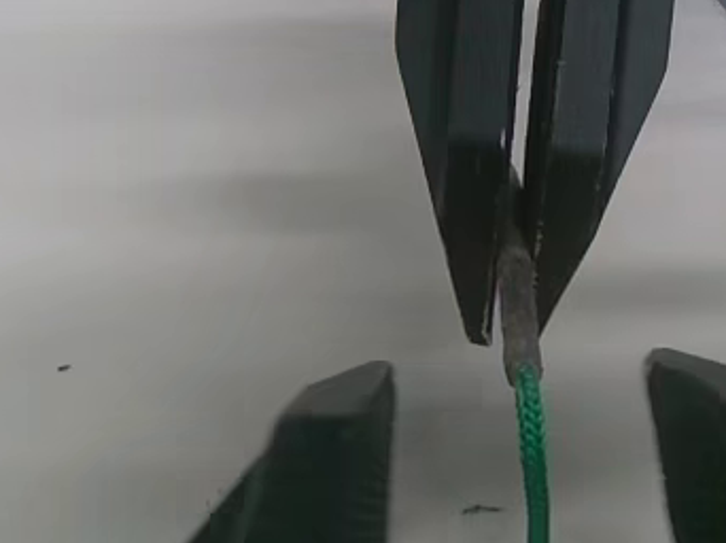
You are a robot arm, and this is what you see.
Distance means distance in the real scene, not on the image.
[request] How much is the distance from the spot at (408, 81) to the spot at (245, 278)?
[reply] They're about 7.2cm apart.
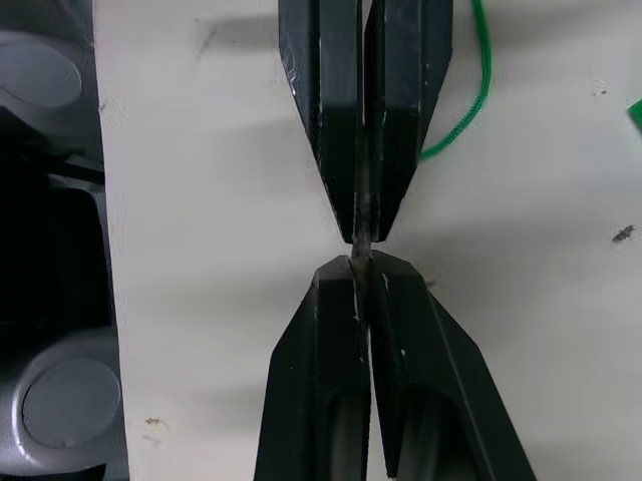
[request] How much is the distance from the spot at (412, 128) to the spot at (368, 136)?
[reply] They're about 0.9cm apart.
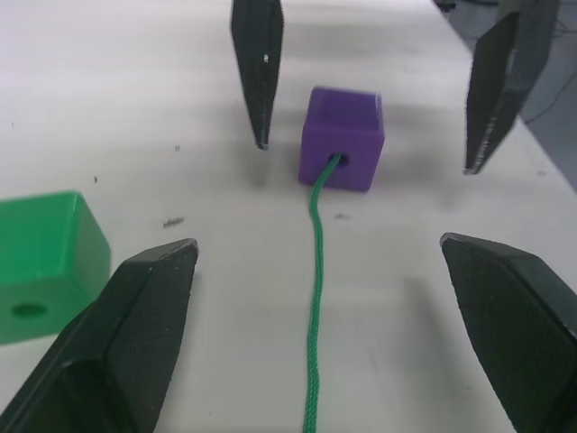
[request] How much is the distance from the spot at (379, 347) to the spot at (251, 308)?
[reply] They're about 3.9cm apart.
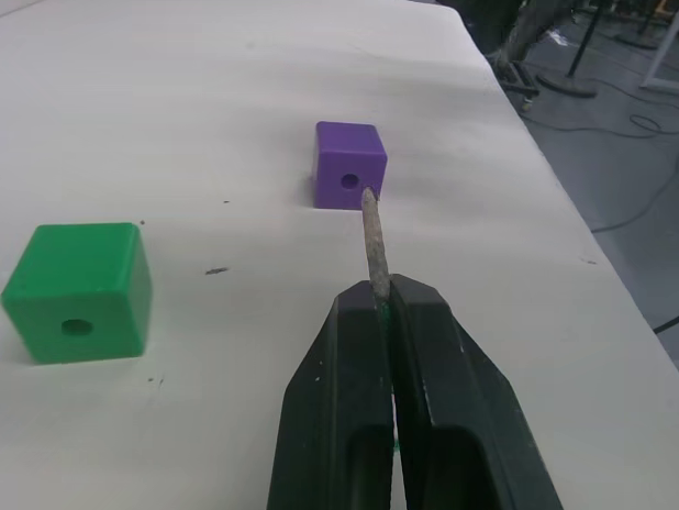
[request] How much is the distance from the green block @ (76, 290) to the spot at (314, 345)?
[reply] They're about 6.9cm apart.
